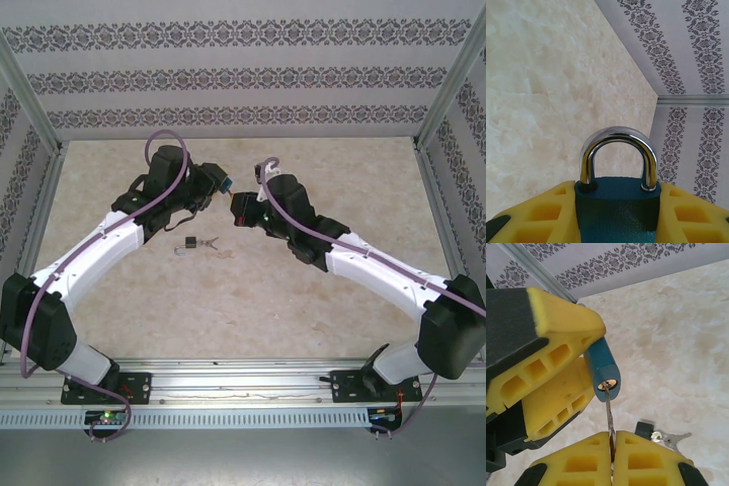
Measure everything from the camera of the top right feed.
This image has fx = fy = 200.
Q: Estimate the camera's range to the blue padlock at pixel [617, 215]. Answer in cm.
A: 7.6 centimeters
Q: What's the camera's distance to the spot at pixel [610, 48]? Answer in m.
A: 0.507 meters
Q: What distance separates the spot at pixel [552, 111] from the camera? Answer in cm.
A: 37.0 centimeters
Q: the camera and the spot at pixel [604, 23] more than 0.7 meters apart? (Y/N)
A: N
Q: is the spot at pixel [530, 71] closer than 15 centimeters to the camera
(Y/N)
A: N
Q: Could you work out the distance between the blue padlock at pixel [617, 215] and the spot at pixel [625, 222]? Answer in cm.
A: 0.5 centimeters
